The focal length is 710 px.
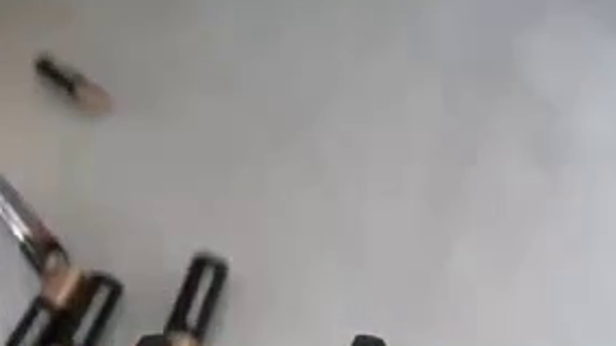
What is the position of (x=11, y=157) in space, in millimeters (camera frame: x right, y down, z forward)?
(-127, -8, 289)

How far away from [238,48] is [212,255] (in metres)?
0.109

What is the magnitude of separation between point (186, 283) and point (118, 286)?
25 mm

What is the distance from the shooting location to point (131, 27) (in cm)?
33.8

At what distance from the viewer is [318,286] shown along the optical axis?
25.4 centimetres

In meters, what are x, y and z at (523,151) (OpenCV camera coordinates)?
(0.080, -0.007, 0.291)

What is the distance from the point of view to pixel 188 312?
230 mm

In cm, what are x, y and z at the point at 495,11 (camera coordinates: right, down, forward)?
(7.9, -6.9, 33.9)

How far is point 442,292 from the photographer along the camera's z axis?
253 millimetres

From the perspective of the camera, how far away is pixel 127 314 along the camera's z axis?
0.802 ft

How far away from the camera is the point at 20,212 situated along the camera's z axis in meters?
0.258

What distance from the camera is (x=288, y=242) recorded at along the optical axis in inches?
10.41

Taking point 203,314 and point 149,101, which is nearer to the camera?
point 203,314

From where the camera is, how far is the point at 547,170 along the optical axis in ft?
0.934

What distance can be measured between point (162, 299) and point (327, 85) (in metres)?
0.120

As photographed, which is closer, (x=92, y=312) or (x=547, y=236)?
(x=92, y=312)

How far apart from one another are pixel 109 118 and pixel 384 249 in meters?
0.131

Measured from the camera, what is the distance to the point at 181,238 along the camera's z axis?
0.265 metres

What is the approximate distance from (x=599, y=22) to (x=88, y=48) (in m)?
0.224

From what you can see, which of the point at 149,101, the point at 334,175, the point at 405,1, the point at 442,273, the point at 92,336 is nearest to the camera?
the point at 92,336

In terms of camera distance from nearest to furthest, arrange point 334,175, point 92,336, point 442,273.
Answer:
point 92,336, point 442,273, point 334,175

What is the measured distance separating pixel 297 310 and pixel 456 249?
61 mm

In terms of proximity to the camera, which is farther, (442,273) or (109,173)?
(109,173)
